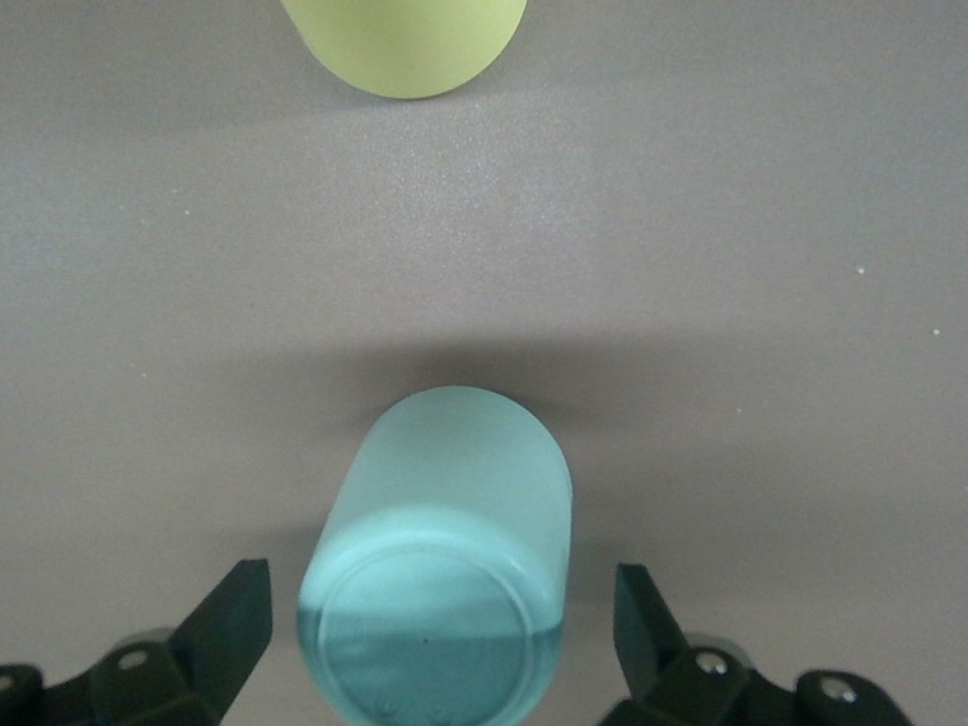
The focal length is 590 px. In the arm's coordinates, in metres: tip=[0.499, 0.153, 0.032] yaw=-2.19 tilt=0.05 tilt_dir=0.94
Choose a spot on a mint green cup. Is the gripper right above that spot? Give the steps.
Mint green cup: at (439, 561)
Spot straight below the gripper: (449, 578)
Error right in the image ~ 0.004 m
Error up in the image ~ 0.027 m
Image right, in the arm's axes = (cos(yaw), sin(yaw)) = (cos(-2.19), sin(-2.19)) = (-0.580, -0.814)
Image up, in the arm's axes = (-sin(yaw), cos(yaw)) = (0.814, -0.580)
Move = error right * image right + error up * image up = 0.004 * (-0.580, -0.814) + 0.027 * (0.814, -0.580) = (0.020, -0.019) m
Goal = tip + move = (0.499, 0.153) + (0.020, -0.019) = (0.519, 0.134) m
Length of the move = sqrt(0.020**2 + (-0.019)**2) = 0.028 m
Lined up (within 0.02 m)? 0.028 >= 0.02, so no
